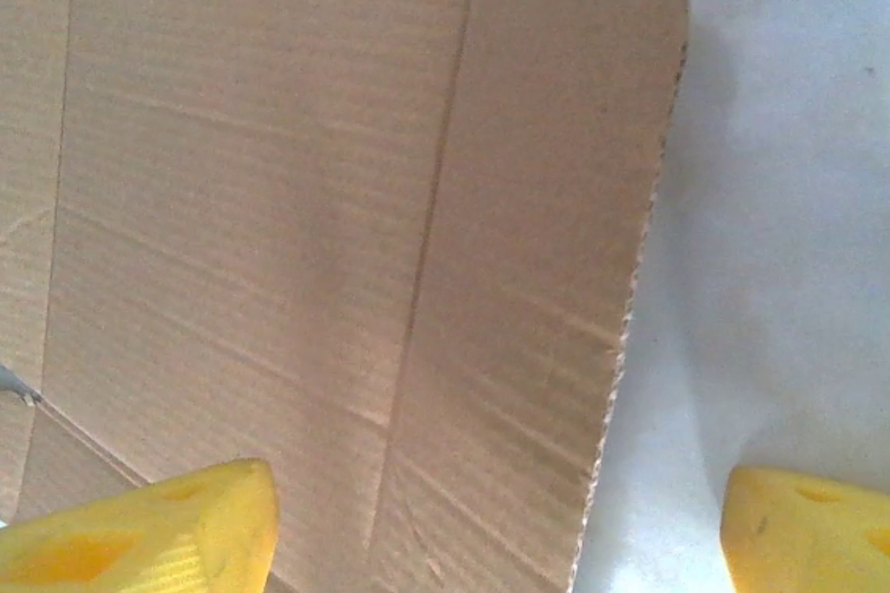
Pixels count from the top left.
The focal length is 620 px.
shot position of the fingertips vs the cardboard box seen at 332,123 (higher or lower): lower
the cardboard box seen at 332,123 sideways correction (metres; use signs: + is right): -0.036
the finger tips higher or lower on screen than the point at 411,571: higher
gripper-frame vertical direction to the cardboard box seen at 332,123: up
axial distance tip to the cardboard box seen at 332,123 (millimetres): 61
